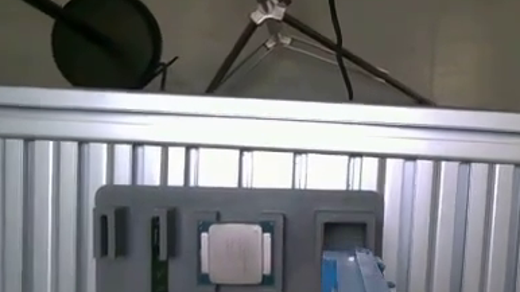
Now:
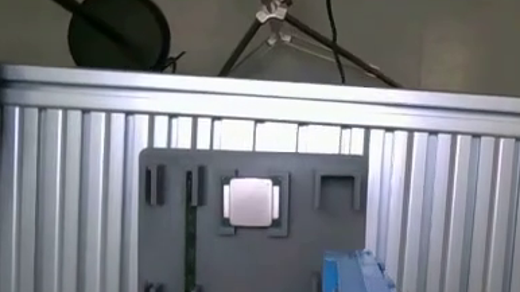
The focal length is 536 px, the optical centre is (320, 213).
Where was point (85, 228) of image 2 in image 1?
[31, 285]
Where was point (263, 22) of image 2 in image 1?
[259, 23]
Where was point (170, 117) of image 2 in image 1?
[134, 146]
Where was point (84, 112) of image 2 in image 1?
[26, 141]
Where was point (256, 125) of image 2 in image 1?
[242, 155]
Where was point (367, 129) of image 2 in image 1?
[378, 158]
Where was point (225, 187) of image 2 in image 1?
[203, 235]
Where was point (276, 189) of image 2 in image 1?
[267, 236]
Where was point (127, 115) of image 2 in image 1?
[80, 143]
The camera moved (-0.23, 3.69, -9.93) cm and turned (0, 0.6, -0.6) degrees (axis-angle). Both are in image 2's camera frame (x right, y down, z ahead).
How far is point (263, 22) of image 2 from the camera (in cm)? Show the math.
Match in image 1: (259, 23)
Lens distortion: small
Corrected for the turn = (259, 23) rotated by (0, -0.6, 0.6) degrees = (255, 22)
Shift in x = 255 - 263 = -8 px, too small to triangulate
Estimated depth ≈ 92.5 cm
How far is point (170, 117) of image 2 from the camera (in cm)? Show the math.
Match in image 1: (134, 146)
Lens distortion: small
Corrected for the turn = (134, 146) rotated by (0, -0.6, 0.6) degrees = (128, 144)
Shift in x = 128 - 170 = -42 px
Pixels from centre = 128 - 320 = -192 px
Depth = (focal length × move right - pixels from centre × move ahead) / shift = (536 × (-0.23) - (-192) × (-9.93)) / (-42) = (-123.28 - 1906.56) / (-42) = -2029.84 / (-42) = 48.3 cm
